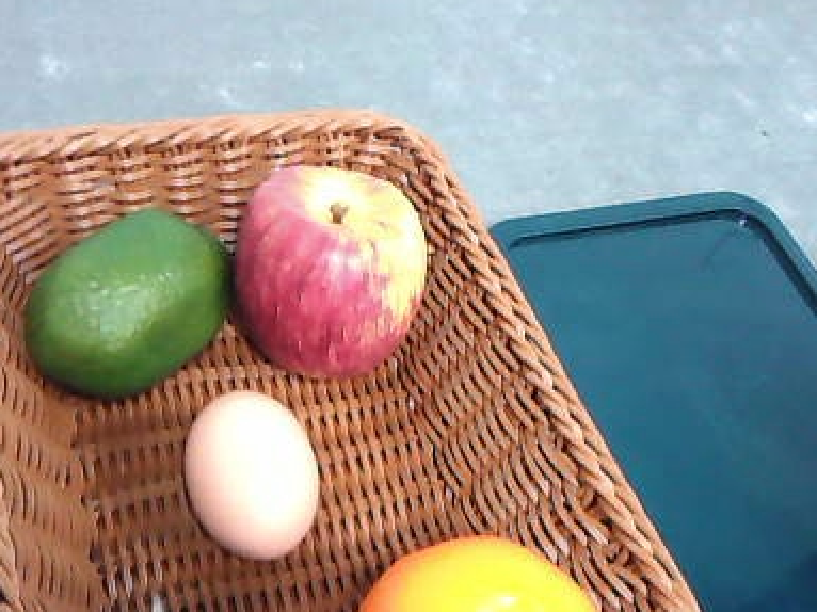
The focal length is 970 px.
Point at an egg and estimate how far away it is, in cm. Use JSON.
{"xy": [252, 474], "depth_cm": 30.8}
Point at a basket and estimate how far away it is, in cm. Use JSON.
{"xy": [1, 470], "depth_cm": 28.0}
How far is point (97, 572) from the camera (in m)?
0.318
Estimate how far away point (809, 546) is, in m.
0.385
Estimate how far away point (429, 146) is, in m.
0.393
